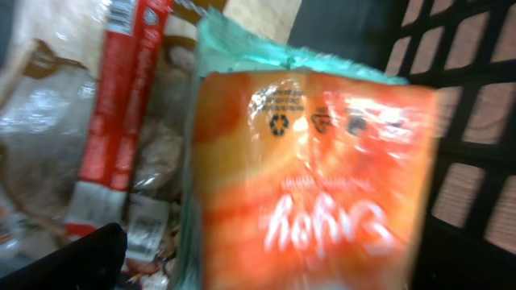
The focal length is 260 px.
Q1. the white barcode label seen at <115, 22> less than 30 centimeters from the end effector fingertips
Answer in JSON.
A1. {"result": true}

